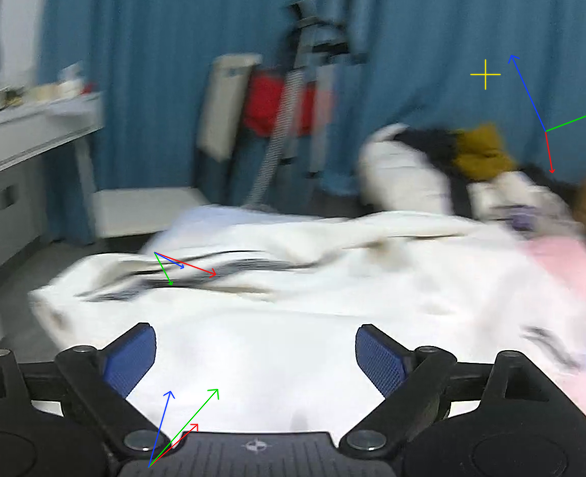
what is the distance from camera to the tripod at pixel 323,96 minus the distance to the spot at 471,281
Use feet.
~2.4 feet

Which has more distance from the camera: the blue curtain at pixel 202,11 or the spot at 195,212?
the blue curtain at pixel 202,11

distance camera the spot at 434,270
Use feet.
~2.1 feet

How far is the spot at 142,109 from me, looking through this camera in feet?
~5.2 feet

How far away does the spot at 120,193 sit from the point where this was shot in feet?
~4.7 feet

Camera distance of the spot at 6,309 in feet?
~4.2 feet

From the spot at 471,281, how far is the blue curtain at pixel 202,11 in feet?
~4.9 feet

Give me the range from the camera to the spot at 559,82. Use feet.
~4.6 feet

